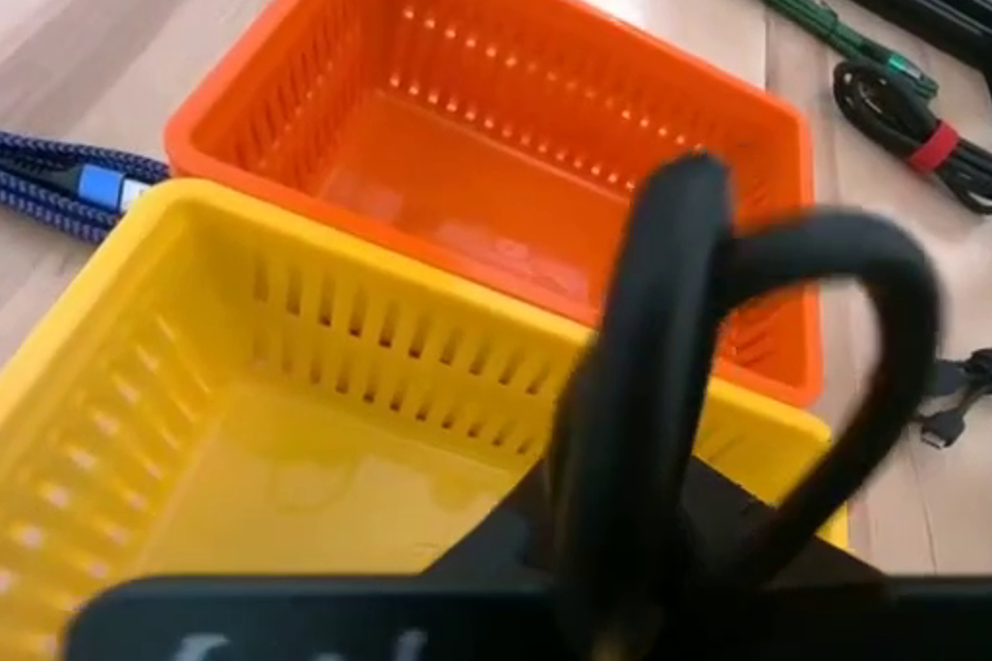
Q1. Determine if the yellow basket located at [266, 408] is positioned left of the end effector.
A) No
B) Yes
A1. B

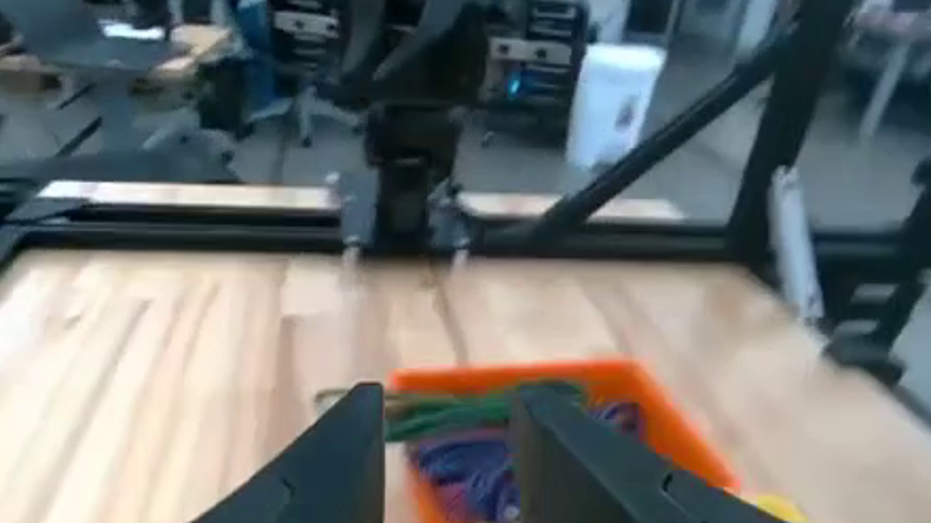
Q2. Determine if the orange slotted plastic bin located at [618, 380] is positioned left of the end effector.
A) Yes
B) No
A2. B

